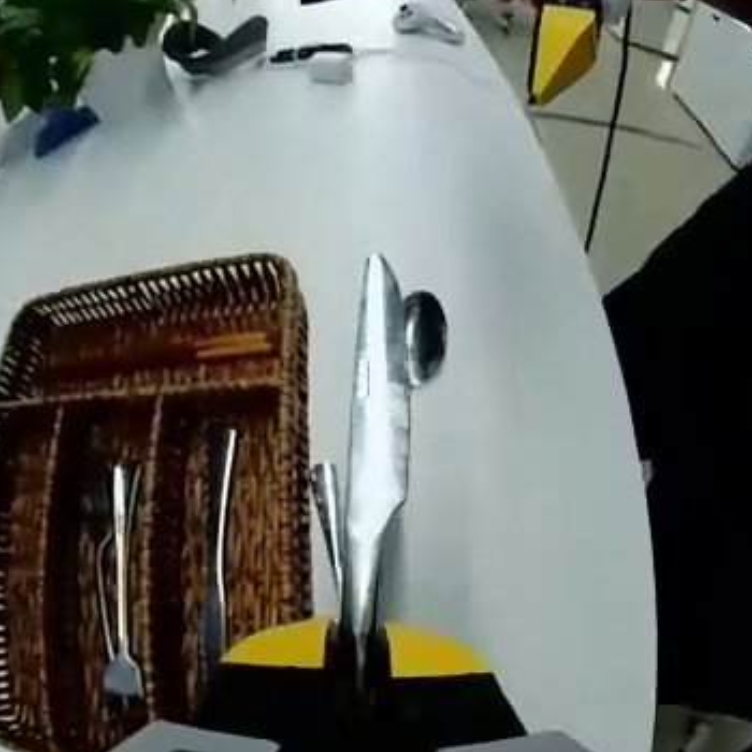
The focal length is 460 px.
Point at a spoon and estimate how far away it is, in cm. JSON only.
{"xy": [424, 316], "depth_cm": 29.7}
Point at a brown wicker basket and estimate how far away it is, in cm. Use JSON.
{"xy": [104, 377], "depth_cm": 31.7}
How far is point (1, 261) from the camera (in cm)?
40.6
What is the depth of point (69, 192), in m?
0.44
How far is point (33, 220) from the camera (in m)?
0.43
